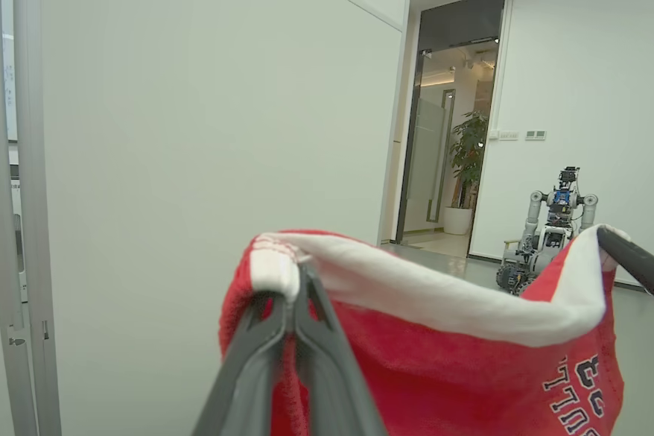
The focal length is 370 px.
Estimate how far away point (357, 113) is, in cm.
103.5
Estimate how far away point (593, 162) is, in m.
3.01
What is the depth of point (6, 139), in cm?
53.7
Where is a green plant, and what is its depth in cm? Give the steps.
Location: (467, 151)
Edge pixels: (458, 207), (472, 112)
Size in pixels = √((472 − 458)² + (207 − 112)²) = 96 px
Actual size ≈ 118.3 cm
Depth = focal length × actual size ÷ size in pixels = 370 × 118.3 ÷ 96 = 455.9 cm
